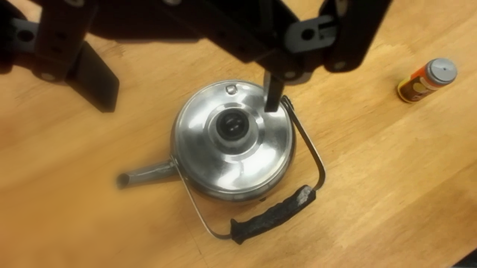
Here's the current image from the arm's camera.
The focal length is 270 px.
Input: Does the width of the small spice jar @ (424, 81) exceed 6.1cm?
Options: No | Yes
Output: No
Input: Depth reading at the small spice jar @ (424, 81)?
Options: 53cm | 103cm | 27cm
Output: 27cm
